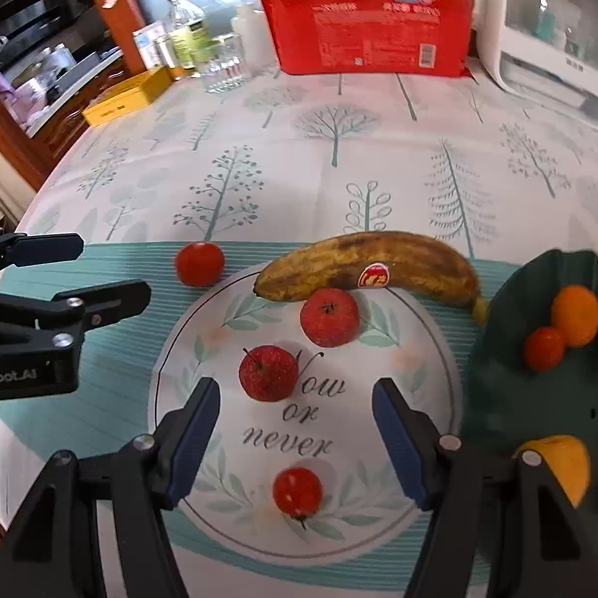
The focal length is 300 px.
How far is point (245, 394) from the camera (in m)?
0.181
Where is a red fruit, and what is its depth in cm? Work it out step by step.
Location: (328, 314)
Edges: (327, 288), (332, 347)
Span in pixels = sqrt((332 - 327)^2 + (347 - 288)^2) = 59 px
Actual span: about 3.4 cm
Distance = focal length * actual span / span in pixels = 300 * 3.4 / 59 = 17.3 cm
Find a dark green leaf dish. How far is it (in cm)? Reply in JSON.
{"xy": [533, 410], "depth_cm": 13.3}
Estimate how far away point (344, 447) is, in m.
0.158
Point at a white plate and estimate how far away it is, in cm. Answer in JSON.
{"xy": [323, 428], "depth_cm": 16.5}
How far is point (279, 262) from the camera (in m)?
0.184
